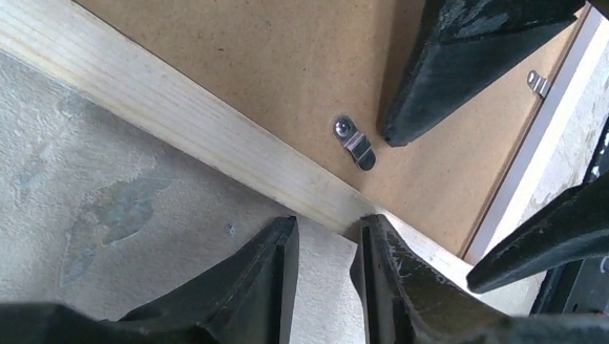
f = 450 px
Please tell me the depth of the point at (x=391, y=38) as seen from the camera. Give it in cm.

It's roughly 14.7 centimeters from the lens.

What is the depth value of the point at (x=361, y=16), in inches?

Depth: 5.5 inches.

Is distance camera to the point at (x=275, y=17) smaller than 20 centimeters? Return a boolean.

True

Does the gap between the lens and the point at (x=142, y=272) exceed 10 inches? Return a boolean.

False

